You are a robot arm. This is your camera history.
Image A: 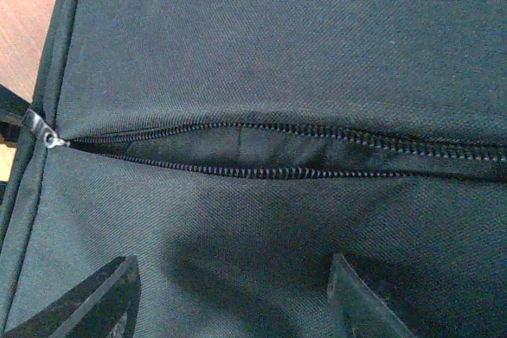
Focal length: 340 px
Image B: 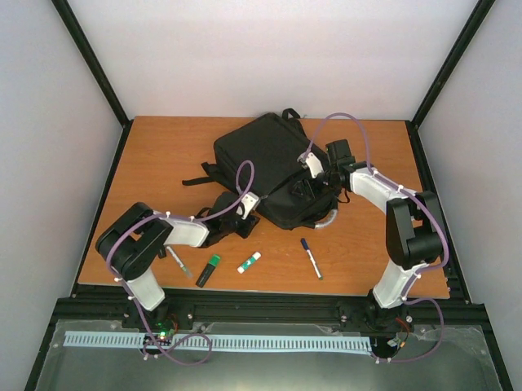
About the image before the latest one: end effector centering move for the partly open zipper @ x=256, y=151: Right by 0.6 centimeters, then up by 2.8 centimeters.
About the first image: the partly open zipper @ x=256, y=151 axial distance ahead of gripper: 2.2 centimeters.
